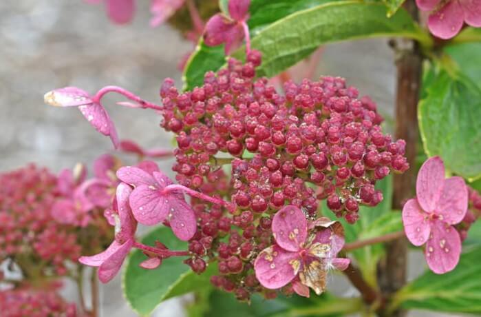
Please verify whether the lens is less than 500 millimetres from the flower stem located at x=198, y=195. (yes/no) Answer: Yes.
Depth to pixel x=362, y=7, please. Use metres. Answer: 0.361 metres.
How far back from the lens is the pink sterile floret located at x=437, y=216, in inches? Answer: 12.5 inches.
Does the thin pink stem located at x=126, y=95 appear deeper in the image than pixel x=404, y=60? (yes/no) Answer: No.
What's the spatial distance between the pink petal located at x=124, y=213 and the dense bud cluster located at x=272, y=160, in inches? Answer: 1.6 inches.
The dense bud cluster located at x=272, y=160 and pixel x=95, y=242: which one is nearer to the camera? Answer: The dense bud cluster located at x=272, y=160.
